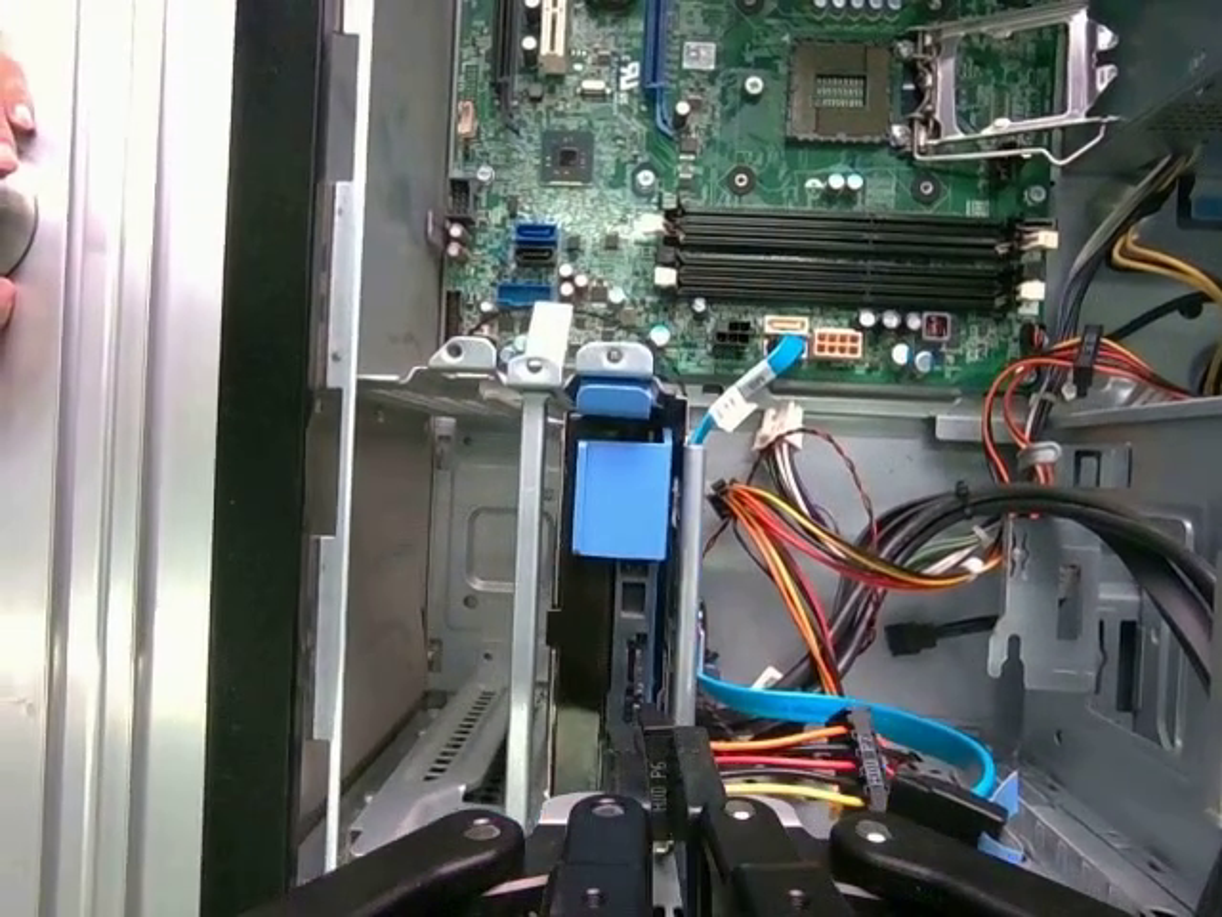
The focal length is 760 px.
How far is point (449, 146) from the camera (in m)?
0.31
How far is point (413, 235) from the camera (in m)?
0.28
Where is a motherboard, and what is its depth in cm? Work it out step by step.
Position in the image: (690, 170)
Edge pixels: (449, 195), (1049, 195)
Span in pixels = 1049 − 449 = 600 px
Physical span ≈ 24.1 cm
Distance from the camera = focal length × physical span ÷ span in pixels = 760 × 24.1 ÷ 600 = 30.5 cm
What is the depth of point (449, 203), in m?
0.30
